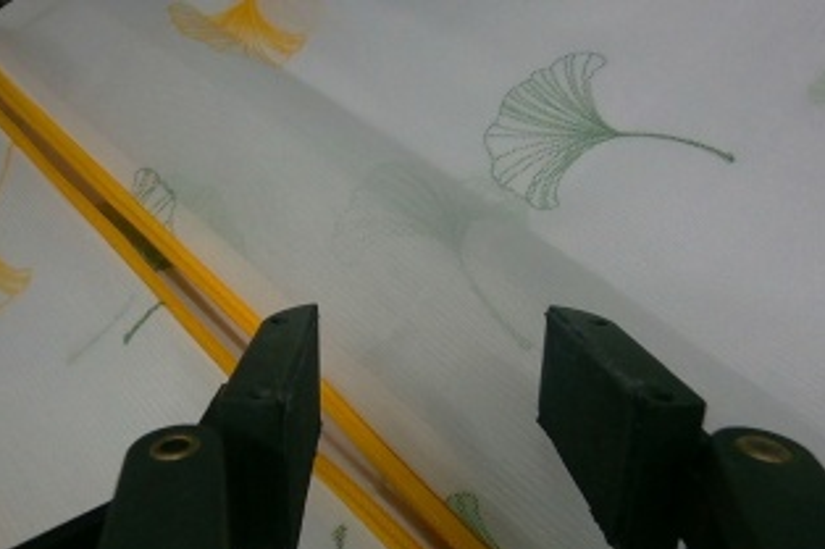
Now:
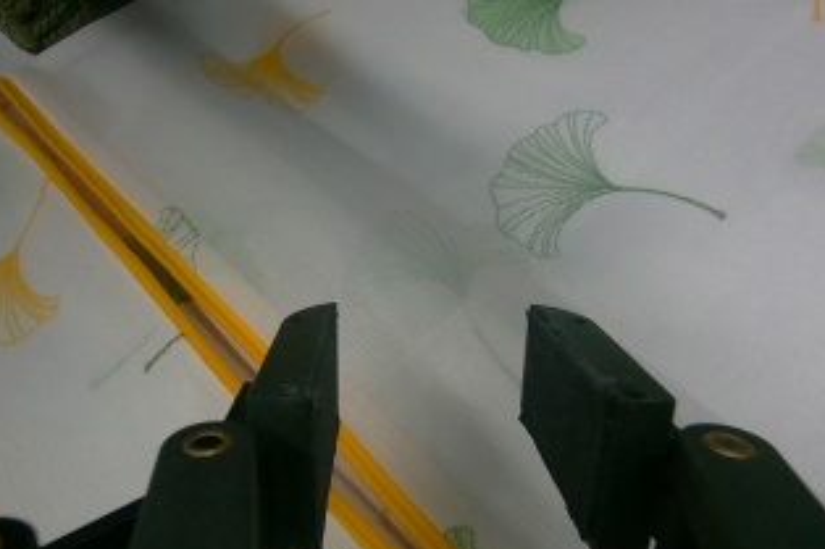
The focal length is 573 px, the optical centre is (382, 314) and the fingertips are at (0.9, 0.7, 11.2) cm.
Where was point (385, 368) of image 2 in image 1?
[377, 329]
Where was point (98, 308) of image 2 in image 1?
[73, 279]
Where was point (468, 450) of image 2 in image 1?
[470, 413]
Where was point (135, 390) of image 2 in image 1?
[114, 362]
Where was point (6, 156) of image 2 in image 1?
out of view
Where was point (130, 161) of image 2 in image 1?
[99, 122]
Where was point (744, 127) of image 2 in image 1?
[753, 64]
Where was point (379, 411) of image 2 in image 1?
[373, 374]
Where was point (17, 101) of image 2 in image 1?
out of view
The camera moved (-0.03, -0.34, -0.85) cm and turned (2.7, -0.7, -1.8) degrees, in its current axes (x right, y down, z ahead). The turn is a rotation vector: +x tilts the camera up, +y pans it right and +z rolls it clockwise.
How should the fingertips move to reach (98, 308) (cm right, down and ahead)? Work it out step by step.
Match in image 1: (73, 279)
Lens distortion: small
Corrected for the turn = (73, 279) rotated by (-2.7, 0.7, 1.8) degrees = (83, 297)
Parallax in x = 83 − 98 = -15 px
Pixels from centre = 83 − 382 = -299 px
Depth = (focal length × move right − pixels from centre × move ahead) ÷ parallax = (573 × (-0.03) − (-299) × (-0.85)) ÷ (-15) = (-17.19 − 254.15) ÷ (-15) = -271.34 ÷ (-15) = 18.1 cm
Right of the camera = (x − centre x) × depth ÷ focal length = (98 − 382) × 18.1 ÷ 573 = -9.0 cm
Down from the camera = (y − centre y) × depth ÷ focal length = (308 − 314) × 18.1 ÷ 573 = -0.2 cm
Offset = (right, down, depth) − fingertips = (-9.0, -0.2, 18.1) − (0.9, 0.7, 11.2) = (-9.9, -0.9, 6.9) cm
Between the fingers? no
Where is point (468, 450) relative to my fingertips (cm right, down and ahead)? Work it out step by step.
Match in image 1: (470, 413)
Lens distortion: small
Corrected for the turn = (470, 413) rotated by (-2.7, 0.7, 1.8) degrees = (474, 444)
Parallax in x = 474 − 468 = 6 px, too small to triangulate
Depth by eye ≈ 13.5 cm
Right of the camera = (x − centre x) × depth ÷ focal length = (468 − 382) × 13.5 ÷ 573 = 2.0 cm
Down from the camera = (y − centre y) × depth ÷ focal length = (450 − 314) × 13.5 ÷ 573 = 3.2 cm
Offset = (right, down, depth) − fingertips = (2.0, 3.2, 13.5) − (0.9, 0.7, 11.2) = (1.1, 2.5, 2.3) cm
Between the fingers? no
